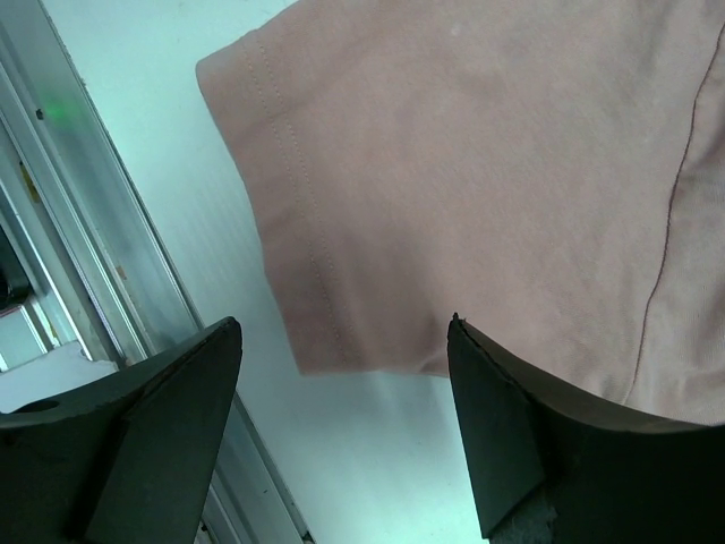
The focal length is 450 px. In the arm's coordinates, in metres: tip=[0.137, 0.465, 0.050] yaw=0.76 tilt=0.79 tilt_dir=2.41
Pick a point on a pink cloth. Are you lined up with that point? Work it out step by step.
Pink cloth: pixel (504, 163)
Going straight down, the gripper lands at: (353, 312)
Offset right in the image ~ 0.058 m
Offset up in the image ~ 0.058 m
Image right, in the arm's axes = (cos(yaw), sin(yaw)) = (cos(0.76), sin(0.76)) = (0.725, 0.689)
Image up, in the arm's axes = (-sin(yaw), cos(yaw)) = (-0.689, 0.725)
Move = offset right * image right + offset up * image up = 0.058 * (0.725, 0.689) + 0.058 * (-0.689, 0.725) = (0.002, 0.082) m
Target = tip + move = (0.137, 0.465) + (0.002, 0.082) = (0.139, 0.547) m
Length of the move = sqrt(0.002**2 + 0.082**2) = 0.082 m
Lined up (within 0.02 m)? 0.082 >= 0.02, so no
